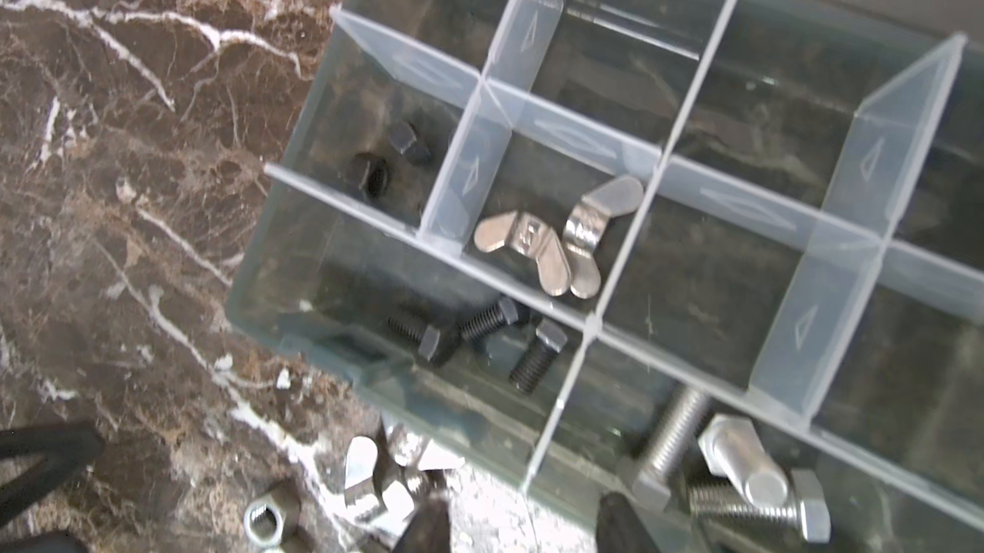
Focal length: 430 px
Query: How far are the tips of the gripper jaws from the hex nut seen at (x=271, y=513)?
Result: Estimated at 20.1 cm.
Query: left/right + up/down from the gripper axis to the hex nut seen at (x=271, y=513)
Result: Shift 13.2 cm to the left and 12.1 cm down.
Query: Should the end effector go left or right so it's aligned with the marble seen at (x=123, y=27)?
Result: I'm going with left.
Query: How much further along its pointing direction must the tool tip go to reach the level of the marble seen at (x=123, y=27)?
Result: Roughly 24.3 cm.
